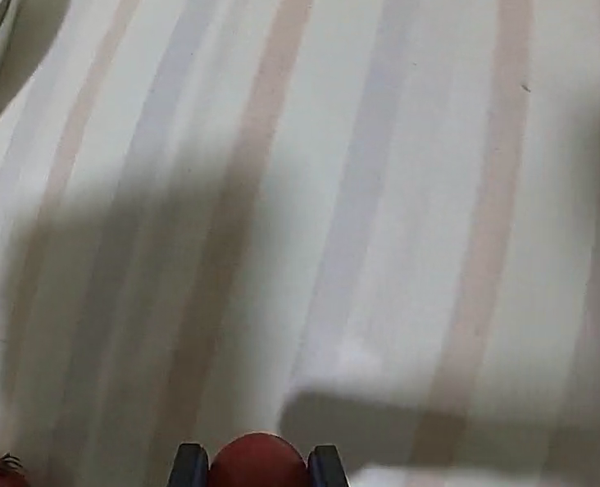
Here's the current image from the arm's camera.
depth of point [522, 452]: 13 cm
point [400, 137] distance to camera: 17 cm
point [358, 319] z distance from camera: 16 cm
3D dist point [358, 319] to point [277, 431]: 4 cm
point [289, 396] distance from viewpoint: 16 cm
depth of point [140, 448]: 17 cm
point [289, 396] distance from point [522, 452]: 8 cm
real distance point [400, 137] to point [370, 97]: 2 cm
